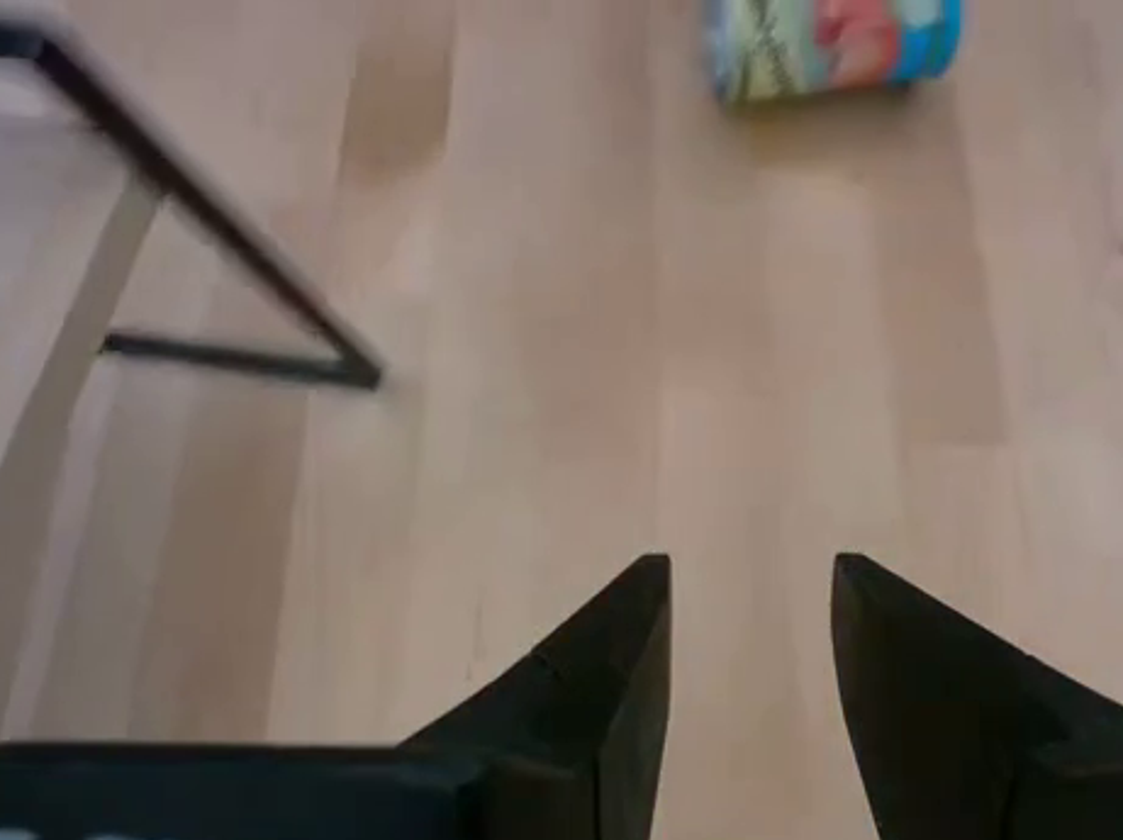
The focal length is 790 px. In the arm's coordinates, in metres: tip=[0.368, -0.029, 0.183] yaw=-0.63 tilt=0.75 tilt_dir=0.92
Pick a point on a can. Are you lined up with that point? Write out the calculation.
Can: pixel (790, 47)
Spot straight below the gripper: (696, 706)
Error right in the image ≈ 0.038 m
Error up in the image ≈ 0.243 m
Image right, in the arm's axes = (cos(yaw), sin(yaw)) = (cos(-0.63), sin(-0.63)) = (0.808, -0.589)
Image up, in the arm's axes = (-sin(yaw), cos(yaw)) = (0.589, 0.808)
Move = error right · image right + error up · image up = 0.038 · (0.808, -0.589) + 0.243 · (0.589, 0.808) = (0.174, 0.174) m
Target = tip + move = (0.368, -0.029) + (0.174, 0.174) = (0.542, 0.145) m
Length of the move = √(0.174² + 0.174²) = 0.246 m
Lined up (within 0.02 m)? 0.246 ≥ 0.02, so no
